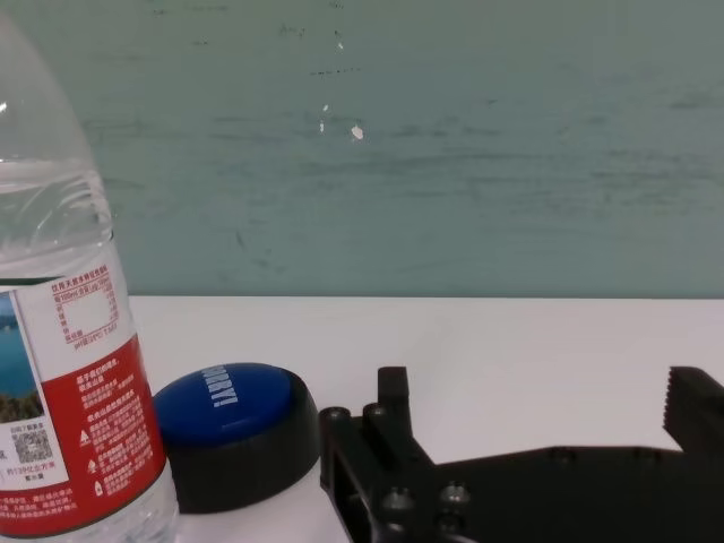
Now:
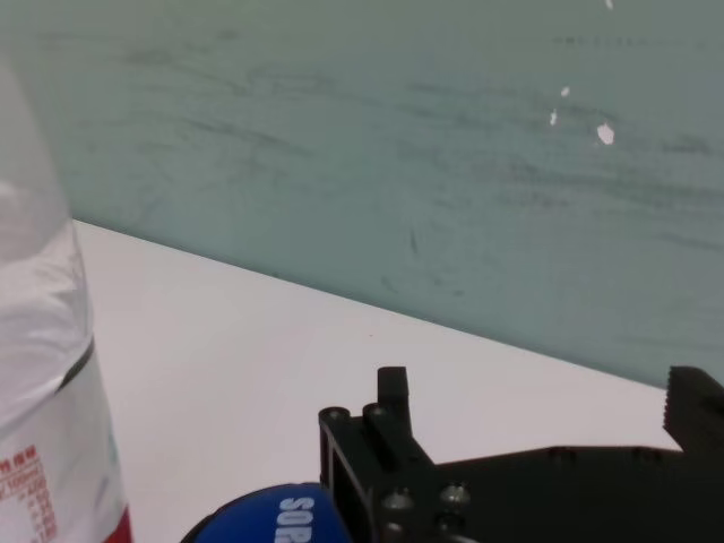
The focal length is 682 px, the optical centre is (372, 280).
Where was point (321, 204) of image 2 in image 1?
[156, 224]
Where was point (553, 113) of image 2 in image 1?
[321, 124]
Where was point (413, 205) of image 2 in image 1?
[233, 208]
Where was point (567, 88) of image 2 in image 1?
[327, 105]
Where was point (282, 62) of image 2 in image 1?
[103, 116]
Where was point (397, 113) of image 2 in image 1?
[208, 141]
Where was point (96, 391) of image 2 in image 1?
[116, 258]
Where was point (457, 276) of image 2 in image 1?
[277, 255]
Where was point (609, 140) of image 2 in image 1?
[360, 136]
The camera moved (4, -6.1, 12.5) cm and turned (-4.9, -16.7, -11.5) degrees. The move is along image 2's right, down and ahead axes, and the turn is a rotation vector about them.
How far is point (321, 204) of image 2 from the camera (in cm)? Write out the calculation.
In image 1: (156, 224)
Lens distortion: small
With the camera's turn undone = (156, 224) rotated by (4.9, 16.7, 11.5) degrees = (380, 147)
Shift in x = 380 - 321 = 59 px
Pixels from centre = 380 - 372 = 8 px
Depth = (focal length · move right - pixels from centre · move ahead) / shift = (682 · 4 - 8 · 12.5) / 59 = (2728 - 100) / 59 = 2628 / 59 = 44.5 cm
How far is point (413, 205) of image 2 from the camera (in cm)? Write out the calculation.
In image 1: (233, 208)
Lens distortion: small
With the camera's turn undone = (233, 208) rotated by (4.9, 16.7, 11.5) degrees = (455, 143)
Shift in y = 143 - 205 = -62 px
Pixels from centre = 143 - 280 = -137 px
Depth = (focal length · move down - pixels from centre · move ahead) / shift = (682 · (-6.1) - (-137) · 12.5) / (-62) = (-4160.2 - (-1712.5)) / (-62) = -2447.7 / (-62) = 39.5 cm
